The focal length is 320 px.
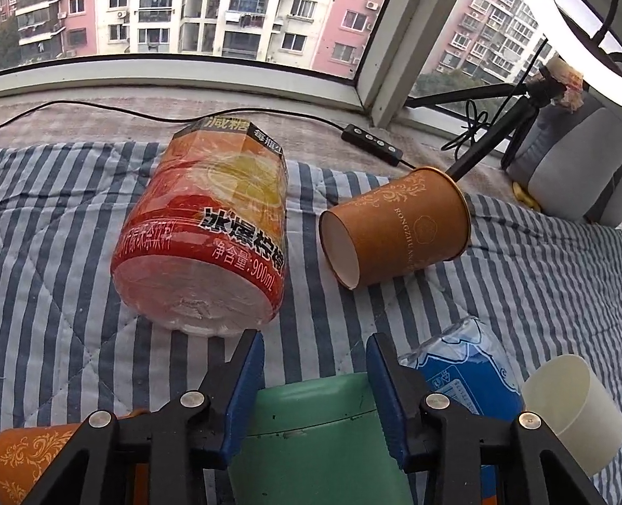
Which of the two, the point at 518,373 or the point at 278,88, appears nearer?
the point at 518,373

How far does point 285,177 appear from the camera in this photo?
0.184m

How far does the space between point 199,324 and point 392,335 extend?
12.3cm

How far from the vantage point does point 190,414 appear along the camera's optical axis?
0.070 metres

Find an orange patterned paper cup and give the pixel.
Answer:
[37, 460]

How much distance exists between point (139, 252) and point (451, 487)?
0.409 feet

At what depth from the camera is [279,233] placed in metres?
0.153

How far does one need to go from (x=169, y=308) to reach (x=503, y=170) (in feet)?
1.534

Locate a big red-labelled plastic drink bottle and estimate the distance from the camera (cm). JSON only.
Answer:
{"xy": [204, 238], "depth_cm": 11.6}

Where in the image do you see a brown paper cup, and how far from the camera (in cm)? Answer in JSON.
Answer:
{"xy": [396, 226], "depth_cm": 18.4}

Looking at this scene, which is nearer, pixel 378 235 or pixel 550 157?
pixel 378 235

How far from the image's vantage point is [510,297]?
25.4 centimetres

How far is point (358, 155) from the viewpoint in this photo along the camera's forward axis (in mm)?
326

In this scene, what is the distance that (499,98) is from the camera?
292 mm

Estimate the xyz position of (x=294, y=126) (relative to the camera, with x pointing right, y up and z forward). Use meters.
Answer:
(-0.018, 0.136, 0.326)

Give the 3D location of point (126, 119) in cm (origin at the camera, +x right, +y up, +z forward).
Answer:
(-19.0, 13.7, 26.8)

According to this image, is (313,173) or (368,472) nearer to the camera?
(368,472)

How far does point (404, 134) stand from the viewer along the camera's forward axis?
0.372 meters

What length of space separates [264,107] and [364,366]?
0.943ft

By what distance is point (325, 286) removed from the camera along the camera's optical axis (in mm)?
213

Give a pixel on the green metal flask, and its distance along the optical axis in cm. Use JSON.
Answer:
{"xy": [324, 471], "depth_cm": 9.1}

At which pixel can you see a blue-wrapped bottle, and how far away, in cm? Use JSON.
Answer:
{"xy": [463, 373], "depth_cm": 13.5}

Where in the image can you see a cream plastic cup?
(573, 413)
